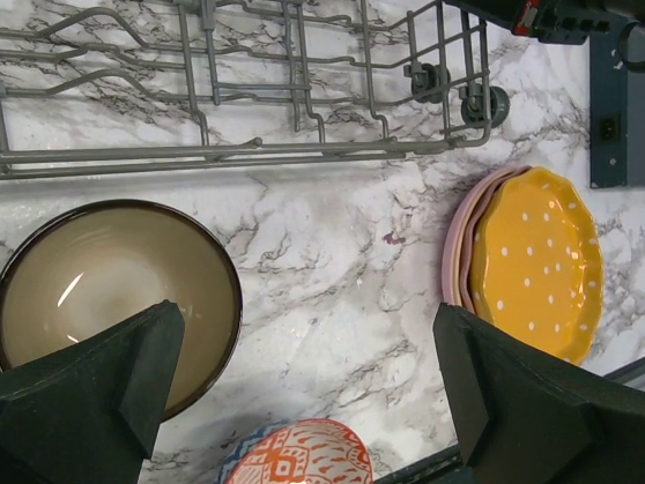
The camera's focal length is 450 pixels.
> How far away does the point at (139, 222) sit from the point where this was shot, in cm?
Estimated at 22.9 cm.
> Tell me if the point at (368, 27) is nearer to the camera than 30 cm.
No.
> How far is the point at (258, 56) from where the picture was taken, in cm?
It's roughly 31.3 cm from the lens.
